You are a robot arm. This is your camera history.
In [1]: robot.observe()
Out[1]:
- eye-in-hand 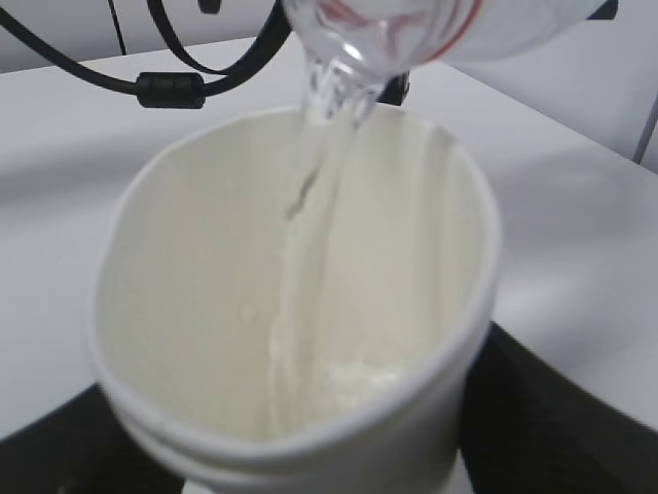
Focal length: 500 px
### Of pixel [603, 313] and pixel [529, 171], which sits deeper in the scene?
pixel [529, 171]

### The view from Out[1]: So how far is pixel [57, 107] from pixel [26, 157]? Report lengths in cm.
10.9

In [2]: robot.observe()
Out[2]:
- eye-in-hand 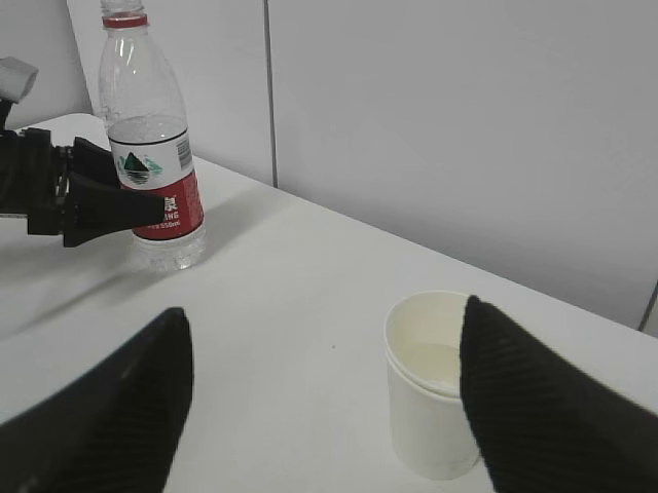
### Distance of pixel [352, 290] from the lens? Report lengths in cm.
44.2

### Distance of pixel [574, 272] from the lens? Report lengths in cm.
44.4

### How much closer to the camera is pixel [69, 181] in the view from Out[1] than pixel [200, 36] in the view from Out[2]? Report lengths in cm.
21.0

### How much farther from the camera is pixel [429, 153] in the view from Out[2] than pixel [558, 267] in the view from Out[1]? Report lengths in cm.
19.9

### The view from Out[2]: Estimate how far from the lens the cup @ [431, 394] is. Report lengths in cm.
25.0

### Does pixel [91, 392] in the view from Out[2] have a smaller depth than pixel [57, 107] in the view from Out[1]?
Yes.

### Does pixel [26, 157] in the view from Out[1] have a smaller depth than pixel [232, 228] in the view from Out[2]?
Yes.

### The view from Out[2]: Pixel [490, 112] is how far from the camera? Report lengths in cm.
42.6

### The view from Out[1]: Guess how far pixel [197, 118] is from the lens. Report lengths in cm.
47.0

